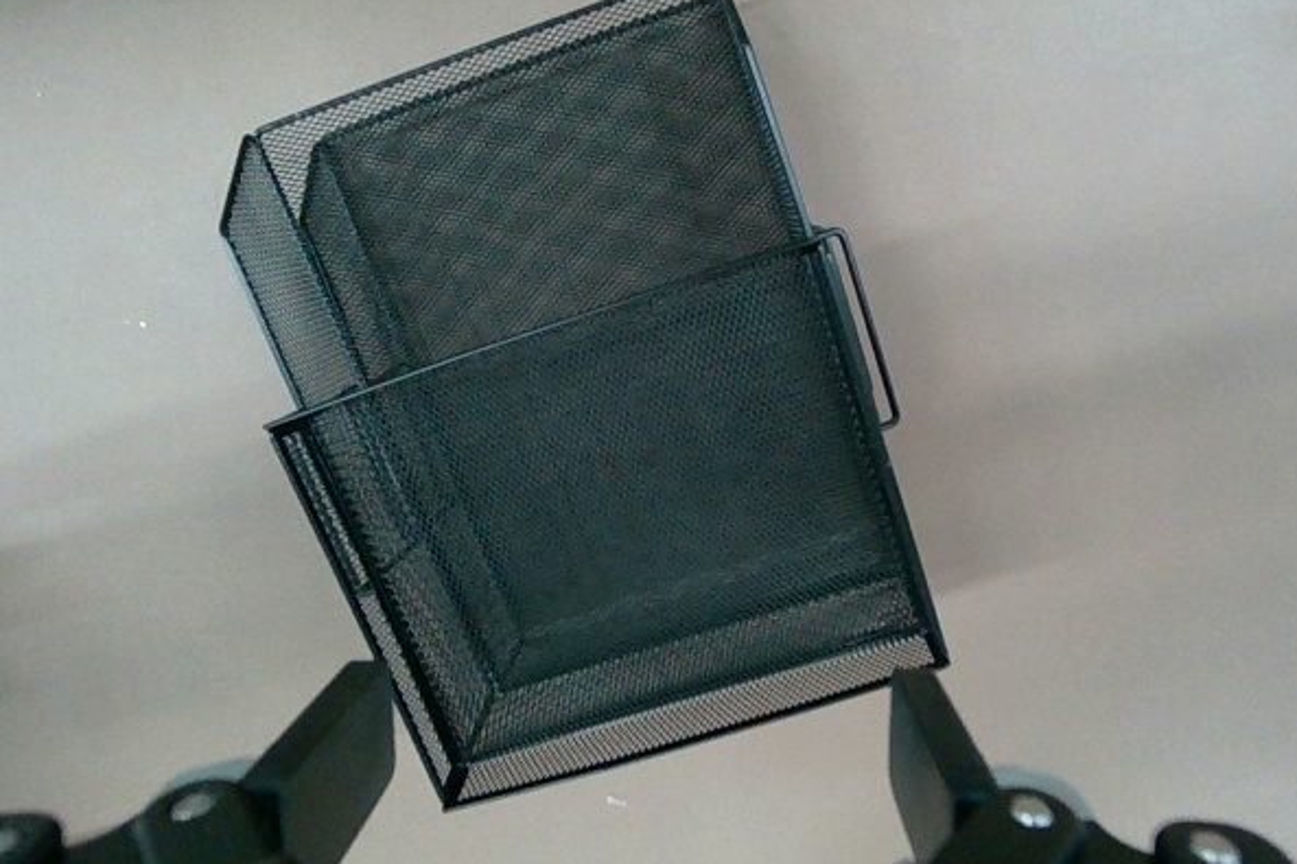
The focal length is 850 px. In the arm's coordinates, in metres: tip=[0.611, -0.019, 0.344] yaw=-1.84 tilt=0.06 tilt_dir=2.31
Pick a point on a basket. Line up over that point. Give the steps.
Basket: at (580, 447)
Going straight down, the gripper lands at: (700, 384)
Offset right in the image ≈ -0.071 m
Offset up in the image ≈ -0.038 m
Image right, in the arm's axes = (cos(yaw), sin(yaw)) = (cos(-1.84), sin(-1.84)) = (-0.266, -0.964)
Image up, in the arm's axes = (-sin(yaw), cos(yaw)) = (0.964, -0.266)
Move = offset right · image right + offset up · image up = -0.071 · (-0.266, -0.964) + (-0.038) · (0.964, -0.266) = (-0.018, 0.079) m
Target = tip + move = (0.611, -0.019) + (-0.018, 0.079) = (0.593, 0.060) m
Length of the move = √((-0.018)² + 0.079²) = 0.081 m
Already lined up (within 0.02 m)? 0.081 ≥ 0.02, so no
